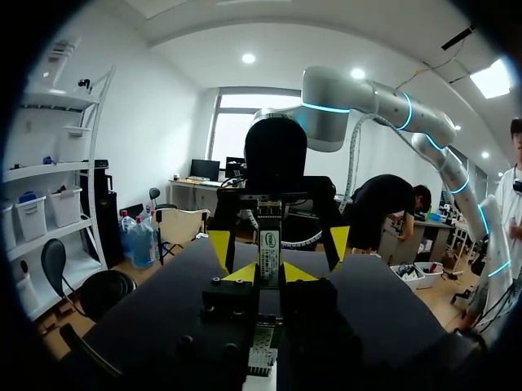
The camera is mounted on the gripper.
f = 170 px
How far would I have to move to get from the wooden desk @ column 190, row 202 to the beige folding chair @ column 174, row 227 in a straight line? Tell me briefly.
roughly 77.6 inches
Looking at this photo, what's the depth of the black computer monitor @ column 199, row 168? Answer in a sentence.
The black computer monitor @ column 199, row 168 sits about 117.6 inches away.
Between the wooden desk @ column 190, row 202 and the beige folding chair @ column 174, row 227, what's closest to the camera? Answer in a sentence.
The beige folding chair is the nearer one.
